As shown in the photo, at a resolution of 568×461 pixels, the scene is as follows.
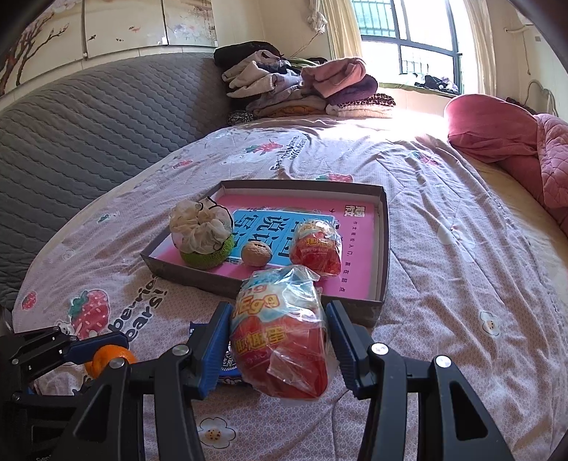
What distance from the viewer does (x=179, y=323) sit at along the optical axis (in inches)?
7.74

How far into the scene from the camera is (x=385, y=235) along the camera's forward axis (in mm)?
237

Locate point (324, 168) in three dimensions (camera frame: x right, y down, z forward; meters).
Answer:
(0.088, -0.136, 0.474)

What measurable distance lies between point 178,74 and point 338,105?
0.867 m

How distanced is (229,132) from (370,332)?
93.5 centimetres

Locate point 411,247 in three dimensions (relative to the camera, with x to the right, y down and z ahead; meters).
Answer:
(0.160, 0.019, 0.250)

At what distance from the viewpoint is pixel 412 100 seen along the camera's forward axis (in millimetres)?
1993

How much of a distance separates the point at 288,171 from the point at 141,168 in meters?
0.677

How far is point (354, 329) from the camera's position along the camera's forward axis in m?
0.089

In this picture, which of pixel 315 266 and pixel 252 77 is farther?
pixel 252 77

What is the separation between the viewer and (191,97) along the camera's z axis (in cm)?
99.0

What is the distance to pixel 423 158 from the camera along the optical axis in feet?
1.526

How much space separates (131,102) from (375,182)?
978 millimetres

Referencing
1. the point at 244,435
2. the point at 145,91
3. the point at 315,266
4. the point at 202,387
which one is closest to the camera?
the point at 202,387

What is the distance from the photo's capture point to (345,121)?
79.5 cm

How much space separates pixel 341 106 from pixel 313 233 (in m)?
1.078

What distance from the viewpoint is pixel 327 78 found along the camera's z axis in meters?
0.980

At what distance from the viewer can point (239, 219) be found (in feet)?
1.150

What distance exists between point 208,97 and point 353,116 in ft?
2.684

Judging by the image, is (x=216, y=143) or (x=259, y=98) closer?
(x=216, y=143)

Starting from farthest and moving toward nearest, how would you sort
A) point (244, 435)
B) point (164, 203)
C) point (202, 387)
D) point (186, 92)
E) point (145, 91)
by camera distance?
point (186, 92) > point (145, 91) > point (164, 203) > point (244, 435) > point (202, 387)

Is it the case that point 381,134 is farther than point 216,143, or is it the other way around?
point 216,143

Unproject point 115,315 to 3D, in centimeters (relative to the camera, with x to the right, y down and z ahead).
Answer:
(-21.2, 10.2, 20.9)
